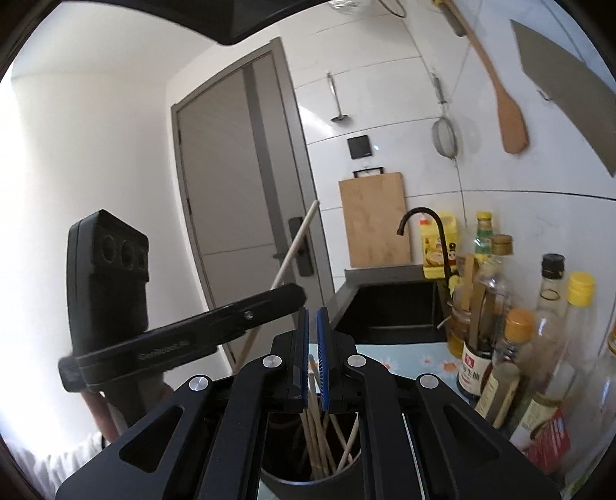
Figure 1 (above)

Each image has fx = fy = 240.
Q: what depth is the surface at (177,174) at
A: Approximately 1323 millimetres
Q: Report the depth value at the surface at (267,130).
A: Approximately 1017 millimetres
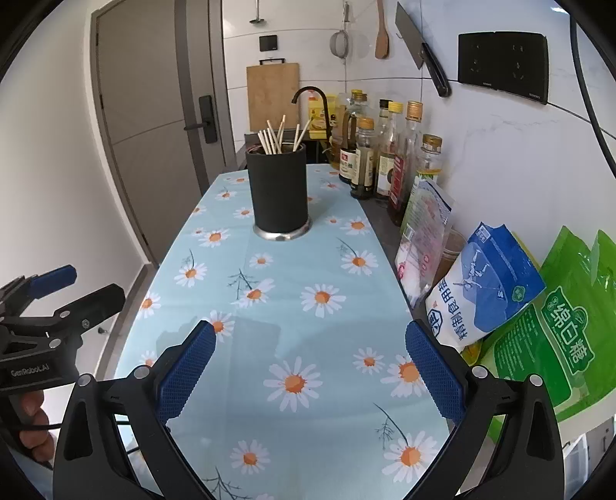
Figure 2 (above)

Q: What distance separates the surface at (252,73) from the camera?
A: Approximately 875 millimetres
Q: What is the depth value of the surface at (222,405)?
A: Approximately 215 millimetres
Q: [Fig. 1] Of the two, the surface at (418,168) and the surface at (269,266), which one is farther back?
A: The surface at (269,266)
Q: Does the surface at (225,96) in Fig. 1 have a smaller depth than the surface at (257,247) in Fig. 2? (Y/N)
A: N
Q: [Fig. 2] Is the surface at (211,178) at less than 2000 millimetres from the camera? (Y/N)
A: Y
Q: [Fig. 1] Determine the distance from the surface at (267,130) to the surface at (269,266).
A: Approximately 682 millimetres
